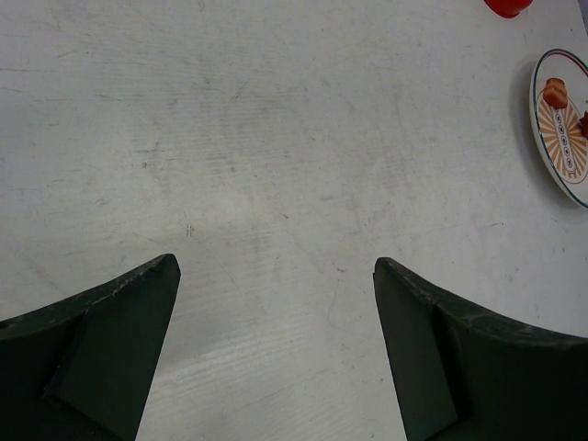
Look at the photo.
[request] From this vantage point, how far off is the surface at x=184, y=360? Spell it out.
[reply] twenty centimetres
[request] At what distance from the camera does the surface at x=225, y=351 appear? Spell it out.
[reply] twenty-one centimetres
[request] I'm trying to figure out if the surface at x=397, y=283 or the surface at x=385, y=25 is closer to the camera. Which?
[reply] the surface at x=397, y=283
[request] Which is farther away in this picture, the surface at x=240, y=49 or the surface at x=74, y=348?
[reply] the surface at x=240, y=49
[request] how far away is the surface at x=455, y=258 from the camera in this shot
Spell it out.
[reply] thirty-two centimetres
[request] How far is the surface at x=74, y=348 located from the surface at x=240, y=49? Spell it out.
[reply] twenty-three centimetres
